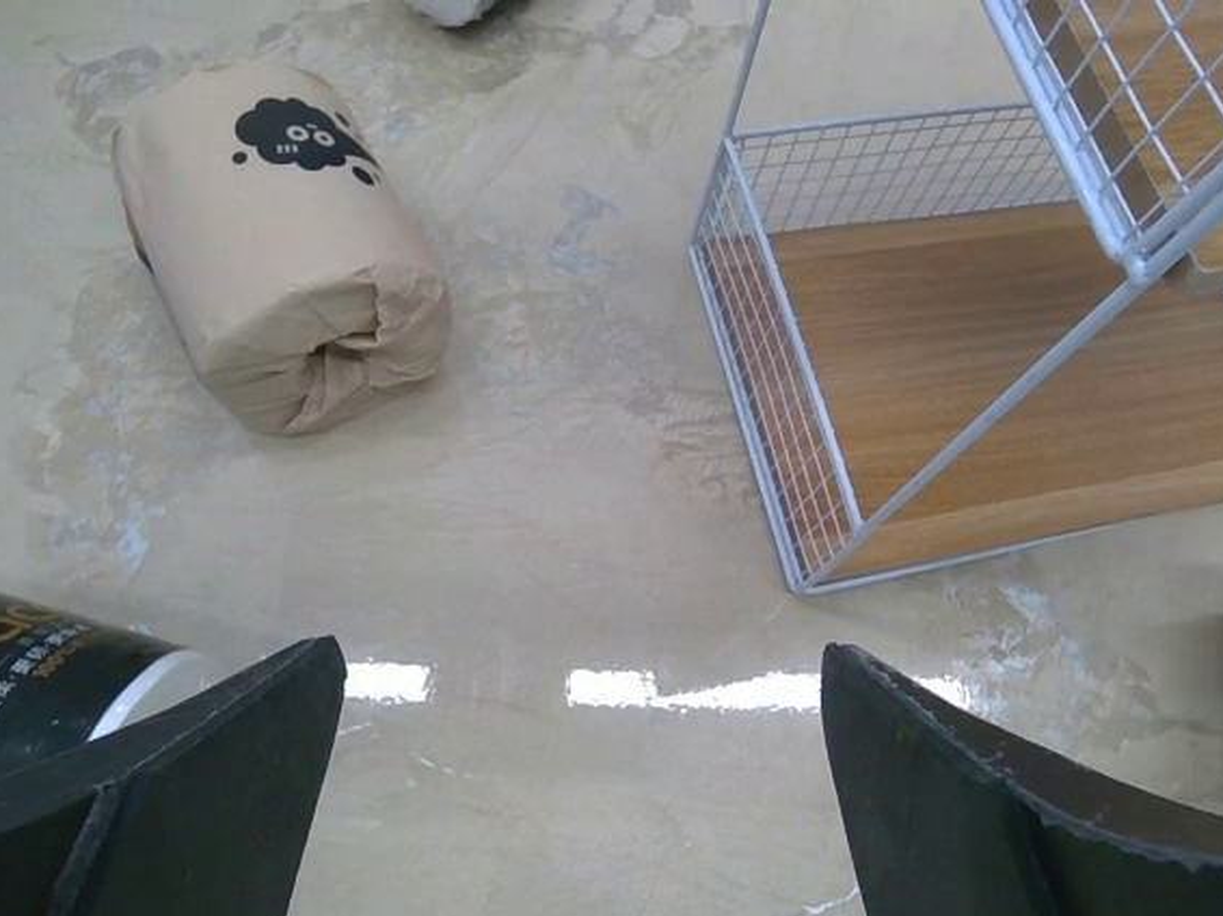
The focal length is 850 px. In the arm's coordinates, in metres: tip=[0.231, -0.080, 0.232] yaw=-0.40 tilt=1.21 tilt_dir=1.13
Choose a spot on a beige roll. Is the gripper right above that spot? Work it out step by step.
Beige roll: at (301, 286)
Going straight down, the gripper lands at: (549, 773)
Offset right in the picture ≈ -0.097 m
Offset up in the picture ≈ 0.163 m
Picture right, in the arm's axes = (cos(yaw), sin(yaw)) = (cos(-0.40), sin(-0.40)) = (0.921, -0.389)
Picture up, in the arm's axes = (-sin(yaw), cos(yaw)) = (0.389, 0.921)
Move = offset right * picture right + offset up * picture up = -0.097 * (0.921, -0.389) + 0.163 * (0.389, 0.921) = (-0.026, 0.188) m
Goal = tip + move = (0.231, -0.080) + (-0.026, 0.188) = (0.205, 0.108) m
Distance to move = sqrt((-0.026)^2 + 0.188^2) = 0.190 m
Lined up (within 0.02 m)? 0.190 >= 0.02, so no
